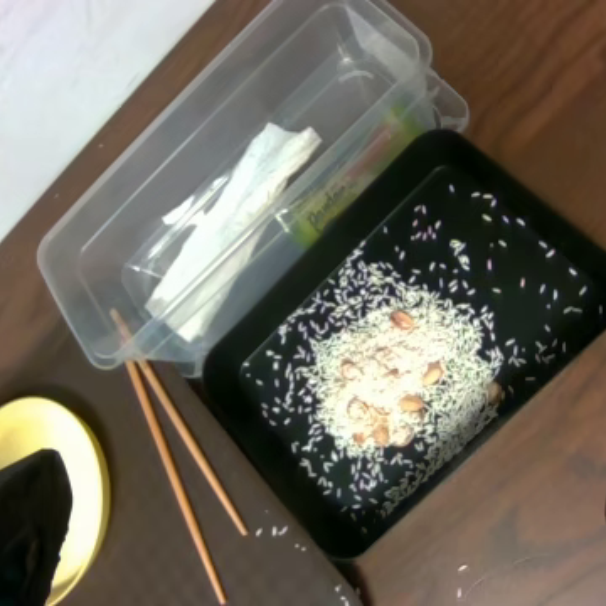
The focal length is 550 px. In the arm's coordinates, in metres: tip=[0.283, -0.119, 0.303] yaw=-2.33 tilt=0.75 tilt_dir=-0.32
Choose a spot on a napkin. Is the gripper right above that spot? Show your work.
Napkin: at (228, 209)
Where the gripper would land: (498, 448)
Error right in the picture ≈ -0.215 m
Error up in the picture ≈ 0.199 m
Picture right, in the arm's axes = (cos(yaw), sin(yaw)) = (cos(-2.33), sin(-2.33)) = (-0.688, -0.725)
Picture up, in the arm's axes = (-sin(yaw), cos(yaw)) = (0.725, -0.688)
Move = error right * picture right + error up * picture up = -0.215 * (-0.688, -0.725) + 0.199 * (0.725, -0.688) = (0.292, 0.019) m
Target = tip + move = (0.283, -0.119) + (0.292, 0.019) = (0.575, -0.100) m
Length of the move = sqrt(0.292^2 + 0.019^2) = 0.293 m
Lined up (within 0.02 m)? 0.293 >= 0.02, so no
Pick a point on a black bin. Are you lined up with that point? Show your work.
Black bin: at (590, 271)
Where the gripper would land: (498, 448)
Error right in the picture ≈ 0.068 m
Error up in the picture ≈ 0.118 m
Picture right, in the arm's axes = (cos(yaw), sin(yaw)) = (cos(-2.33), sin(-2.33)) = (-0.688, -0.725)
Picture up, in the arm's axes = (-sin(yaw), cos(yaw)) = (0.725, -0.688)
Move = error right * picture right + error up * picture up = 0.068 * (-0.688, -0.725) + 0.118 * (0.725, -0.688) = (0.039, -0.130) m
Target = tip + move = (0.283, -0.119) + (0.039, -0.130) = (0.322, -0.249) m
Length of the move = sqrt(0.039^2 + (-0.130)^2) = 0.136 m
Lined up (within 0.02 m)? 0.136 >= 0.02, so no
